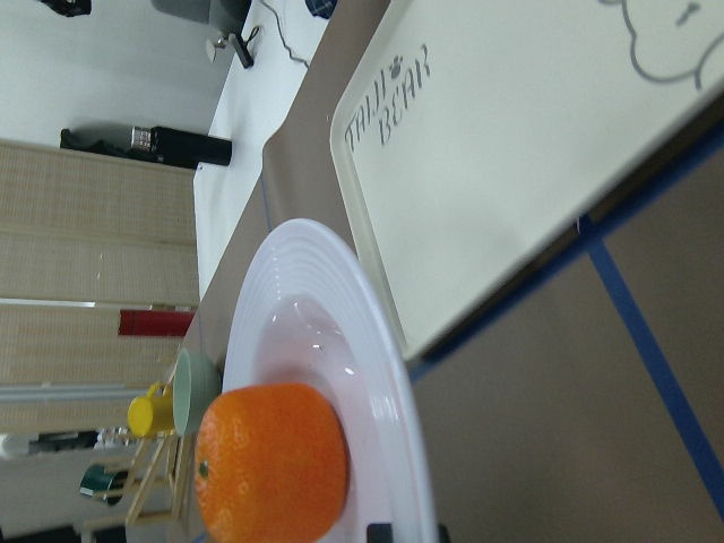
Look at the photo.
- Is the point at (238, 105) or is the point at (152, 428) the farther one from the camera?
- The point at (238, 105)
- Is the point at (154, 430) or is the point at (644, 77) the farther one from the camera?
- The point at (154, 430)
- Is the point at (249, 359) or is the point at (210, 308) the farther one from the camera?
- The point at (210, 308)
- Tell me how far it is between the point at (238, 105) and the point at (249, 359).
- 1.189 m
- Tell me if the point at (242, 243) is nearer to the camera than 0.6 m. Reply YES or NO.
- NO
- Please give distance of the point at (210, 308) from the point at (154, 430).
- 0.233 m
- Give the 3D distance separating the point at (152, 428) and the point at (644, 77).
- 0.911 m
